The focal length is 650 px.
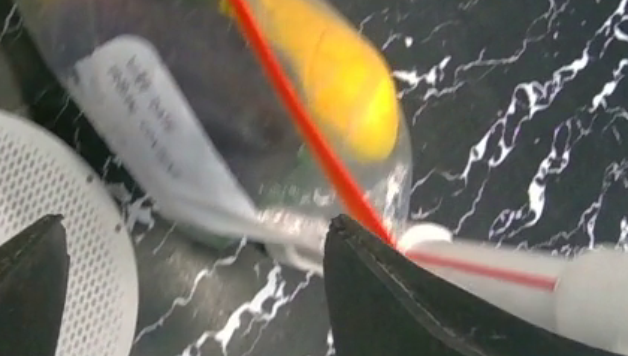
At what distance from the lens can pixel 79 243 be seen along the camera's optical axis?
1.061 ft

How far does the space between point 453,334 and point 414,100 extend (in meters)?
0.41

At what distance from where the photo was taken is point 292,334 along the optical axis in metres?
0.45

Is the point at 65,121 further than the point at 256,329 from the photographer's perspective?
No

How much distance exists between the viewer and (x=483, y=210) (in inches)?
20.17

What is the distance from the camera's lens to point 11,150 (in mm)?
309

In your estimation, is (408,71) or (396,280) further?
(408,71)

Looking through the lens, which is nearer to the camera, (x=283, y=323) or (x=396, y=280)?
(x=396, y=280)

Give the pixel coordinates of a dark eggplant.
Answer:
[166, 47]

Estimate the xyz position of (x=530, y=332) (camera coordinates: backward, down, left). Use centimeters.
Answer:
(-8.8, 1.9, -2.6)

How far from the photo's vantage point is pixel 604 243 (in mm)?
560

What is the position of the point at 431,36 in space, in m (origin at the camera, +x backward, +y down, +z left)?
(-0.494, -0.105, -0.084)

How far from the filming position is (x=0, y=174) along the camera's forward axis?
307 millimetres

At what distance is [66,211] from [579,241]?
0.40 meters

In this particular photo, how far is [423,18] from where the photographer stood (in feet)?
1.61

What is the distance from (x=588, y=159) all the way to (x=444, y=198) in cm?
13.6

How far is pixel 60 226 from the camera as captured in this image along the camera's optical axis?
0.13 metres

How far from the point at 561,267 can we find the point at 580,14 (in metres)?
0.41
